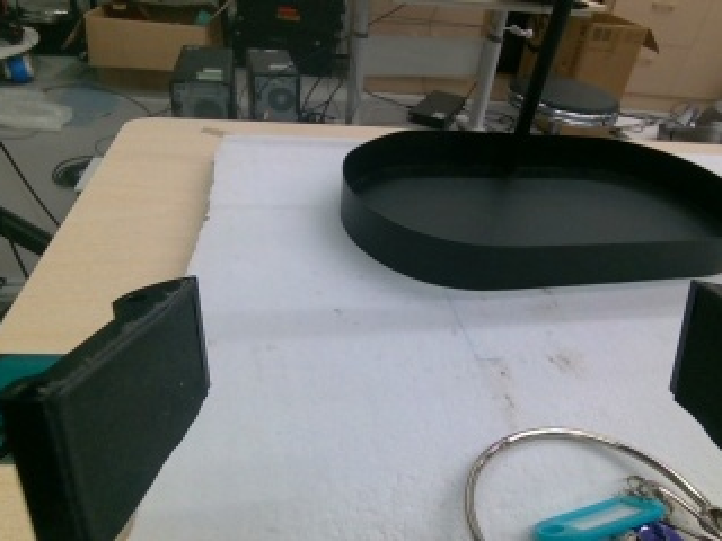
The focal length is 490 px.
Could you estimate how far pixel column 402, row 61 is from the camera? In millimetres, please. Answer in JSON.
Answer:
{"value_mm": 1790}
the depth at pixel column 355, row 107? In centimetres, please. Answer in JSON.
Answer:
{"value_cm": 188.1}
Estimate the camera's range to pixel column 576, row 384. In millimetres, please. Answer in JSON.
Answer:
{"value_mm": 221}
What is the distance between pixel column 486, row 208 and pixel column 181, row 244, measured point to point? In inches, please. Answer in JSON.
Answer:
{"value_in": 8.0}
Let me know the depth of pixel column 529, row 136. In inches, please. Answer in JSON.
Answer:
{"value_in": 15.1}
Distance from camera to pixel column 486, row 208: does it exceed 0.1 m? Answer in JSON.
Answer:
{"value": true}
